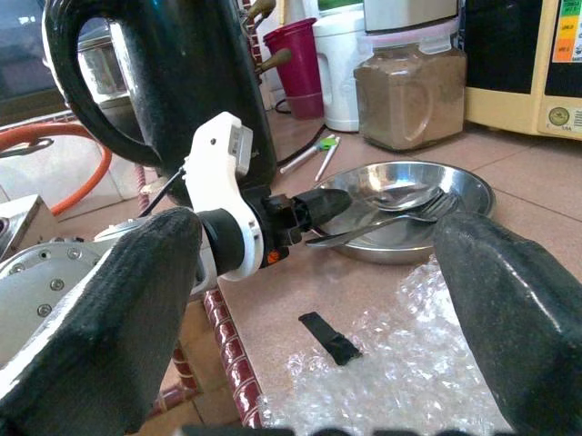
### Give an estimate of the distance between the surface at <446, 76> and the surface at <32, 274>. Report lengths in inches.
17.5 inches.

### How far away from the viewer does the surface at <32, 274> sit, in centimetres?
16.7 centimetres.

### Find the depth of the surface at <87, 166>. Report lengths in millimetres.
653 millimetres.

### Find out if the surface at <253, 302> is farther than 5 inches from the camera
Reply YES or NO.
YES.

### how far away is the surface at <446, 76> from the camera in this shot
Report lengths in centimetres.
42.9 centimetres.

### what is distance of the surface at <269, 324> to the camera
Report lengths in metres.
0.259 metres.

